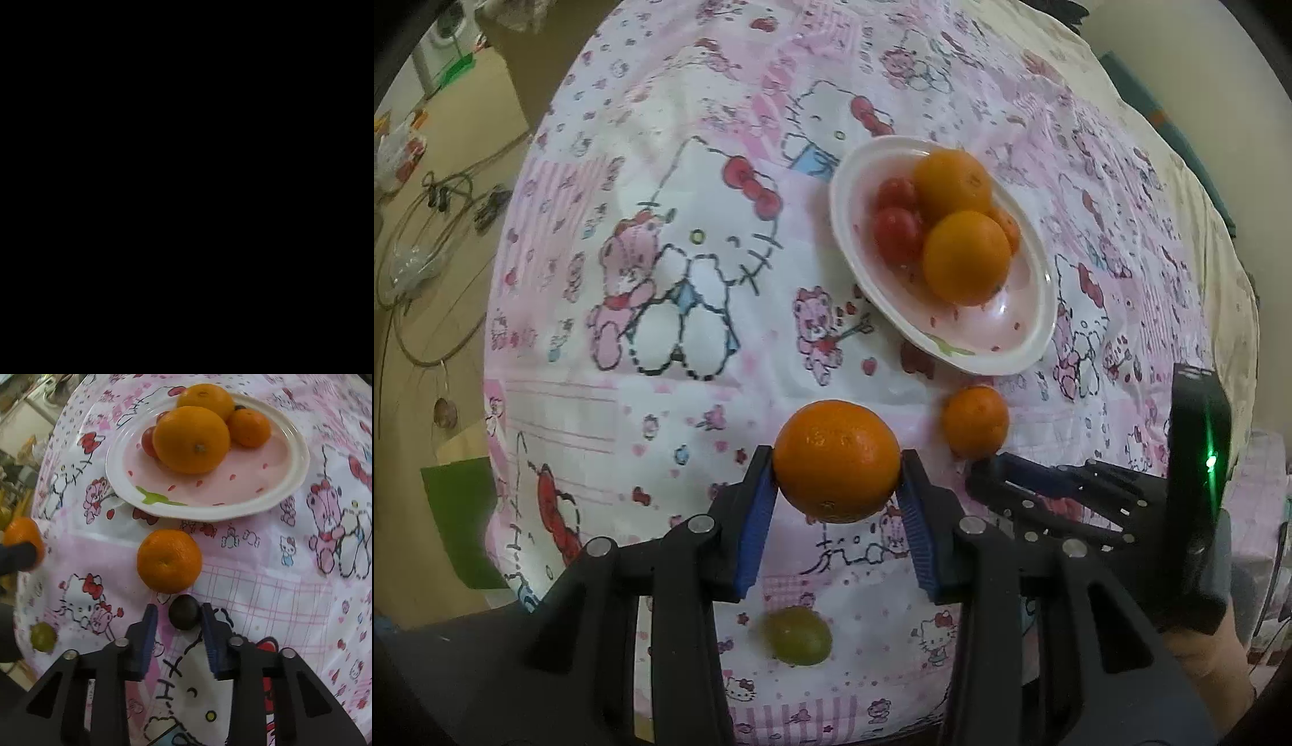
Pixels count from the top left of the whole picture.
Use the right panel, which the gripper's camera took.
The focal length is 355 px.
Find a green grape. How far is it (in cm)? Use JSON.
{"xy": [797, 635], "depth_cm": 12.6}
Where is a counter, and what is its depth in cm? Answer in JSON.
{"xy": [717, 355], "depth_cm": 15.8}
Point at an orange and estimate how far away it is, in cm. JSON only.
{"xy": [836, 460], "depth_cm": 9.8}
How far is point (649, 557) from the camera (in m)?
0.07
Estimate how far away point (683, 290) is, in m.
0.15
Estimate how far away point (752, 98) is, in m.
0.20
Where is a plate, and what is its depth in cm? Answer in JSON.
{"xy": [1033, 346], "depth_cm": 22.7}
